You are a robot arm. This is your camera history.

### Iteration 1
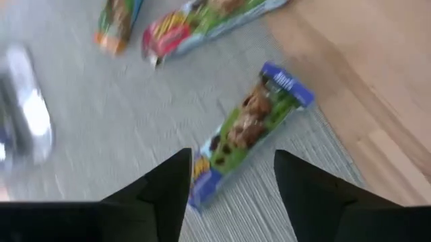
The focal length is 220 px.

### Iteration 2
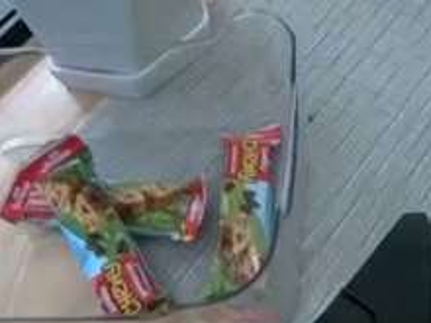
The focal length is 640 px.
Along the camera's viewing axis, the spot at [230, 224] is 15.7 inches out.
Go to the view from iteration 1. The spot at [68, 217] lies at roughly 1.3 inches from the camera.
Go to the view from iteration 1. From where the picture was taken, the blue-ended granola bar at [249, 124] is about 6.5 inches away.
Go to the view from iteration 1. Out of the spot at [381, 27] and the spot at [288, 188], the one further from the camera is the spot at [381, 27].
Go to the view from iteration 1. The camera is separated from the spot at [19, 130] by 10.9 inches.
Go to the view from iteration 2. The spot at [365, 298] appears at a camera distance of 2.9 inches.
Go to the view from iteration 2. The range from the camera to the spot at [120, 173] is 18.5 inches.
